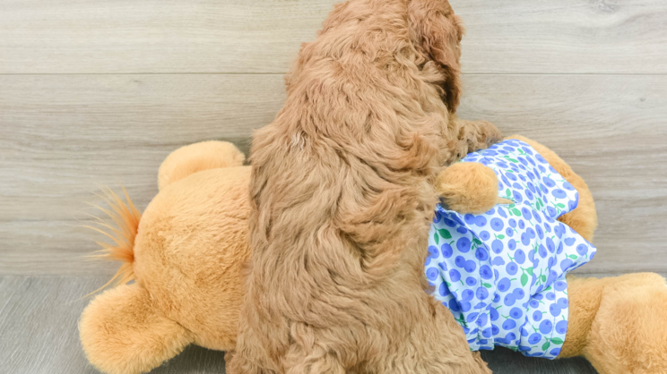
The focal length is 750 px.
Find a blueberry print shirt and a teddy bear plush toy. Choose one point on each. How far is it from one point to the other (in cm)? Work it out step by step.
Blueberry print shirt: at (510, 256), depth ≈ 54.1 cm
Teddy bear plush toy: at (213, 289), depth ≈ 57.1 cm
Difference in the image plane ≈ 22.5 cm
Depth difference = 57.1 - 54.1 = 3.0 cm
Distance = √(difference in the image plane² + depth difference²) = √(22.5² + 3.0²) = 22.7 cm
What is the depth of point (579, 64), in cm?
68.3
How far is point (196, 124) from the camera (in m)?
0.689
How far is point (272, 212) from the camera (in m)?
0.495
